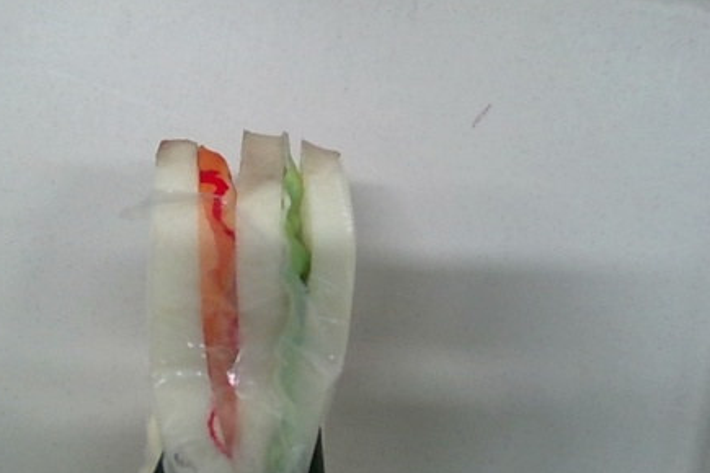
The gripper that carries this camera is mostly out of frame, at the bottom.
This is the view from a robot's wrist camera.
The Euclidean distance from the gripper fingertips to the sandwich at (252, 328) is 5.0 centimeters.
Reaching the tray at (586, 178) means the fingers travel 11.7 centimeters right, 6.8 centimeters up and 7.5 centimeters forward.
